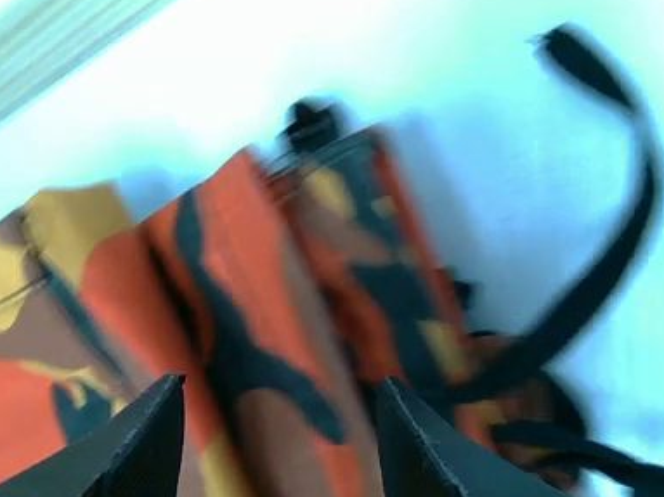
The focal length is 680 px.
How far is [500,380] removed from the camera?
178 millimetres

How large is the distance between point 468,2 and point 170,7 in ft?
0.354

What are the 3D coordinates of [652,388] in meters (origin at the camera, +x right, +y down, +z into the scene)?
(0.087, 0.038, 0.186)

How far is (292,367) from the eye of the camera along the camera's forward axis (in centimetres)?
19.1

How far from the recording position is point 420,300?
17.8cm

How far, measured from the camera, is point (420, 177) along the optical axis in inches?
8.28

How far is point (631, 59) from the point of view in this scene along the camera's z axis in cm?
18.4

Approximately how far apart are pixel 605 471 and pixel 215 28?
0.185m

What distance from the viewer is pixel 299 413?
0.631 feet

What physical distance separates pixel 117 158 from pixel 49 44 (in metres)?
0.048

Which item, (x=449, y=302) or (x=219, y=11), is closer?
(x=449, y=302)

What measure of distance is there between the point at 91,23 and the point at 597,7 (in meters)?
0.161

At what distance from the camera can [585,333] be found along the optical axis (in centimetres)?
19.1

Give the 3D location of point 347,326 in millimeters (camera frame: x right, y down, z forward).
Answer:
(4, 21, 184)

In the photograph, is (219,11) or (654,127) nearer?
(654,127)

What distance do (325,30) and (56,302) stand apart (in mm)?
119

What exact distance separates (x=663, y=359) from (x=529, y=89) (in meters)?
0.082

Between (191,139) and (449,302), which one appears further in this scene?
(191,139)

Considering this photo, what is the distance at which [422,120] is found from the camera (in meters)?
0.209

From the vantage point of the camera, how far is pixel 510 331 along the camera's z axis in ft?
0.661

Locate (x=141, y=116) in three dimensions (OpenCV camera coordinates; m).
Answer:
(-0.073, -0.050, 0.258)
